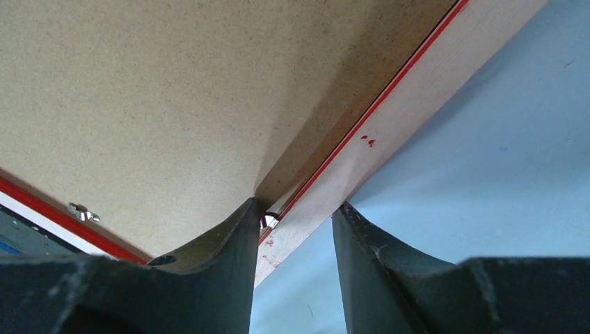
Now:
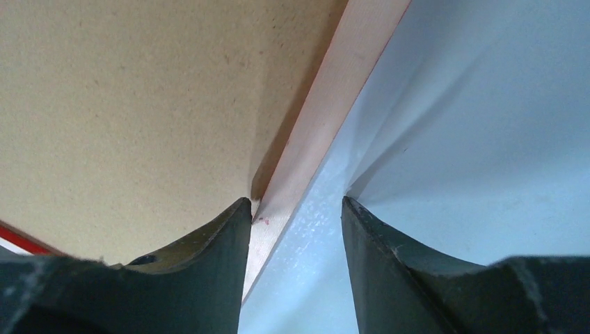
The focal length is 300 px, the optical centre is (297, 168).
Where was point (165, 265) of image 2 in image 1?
on the gripper
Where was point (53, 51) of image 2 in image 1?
out of view
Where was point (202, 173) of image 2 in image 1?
[276, 74]
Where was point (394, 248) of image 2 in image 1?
on the gripper
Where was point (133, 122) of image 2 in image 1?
out of view
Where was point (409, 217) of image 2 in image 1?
[538, 162]
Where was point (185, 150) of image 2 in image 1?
[260, 35]
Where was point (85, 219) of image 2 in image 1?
[72, 137]
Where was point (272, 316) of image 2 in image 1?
[296, 282]
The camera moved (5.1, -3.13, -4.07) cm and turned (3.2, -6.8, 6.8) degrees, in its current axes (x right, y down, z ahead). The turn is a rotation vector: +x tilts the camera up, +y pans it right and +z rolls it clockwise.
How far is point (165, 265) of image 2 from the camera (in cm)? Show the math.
Same point in image 1: it moves with the camera, so can't triangulate
Depth ≈ 6.7 cm
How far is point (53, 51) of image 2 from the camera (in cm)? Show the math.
Same point in image 1: out of view, so can't triangulate
Depth ≈ 14.4 cm
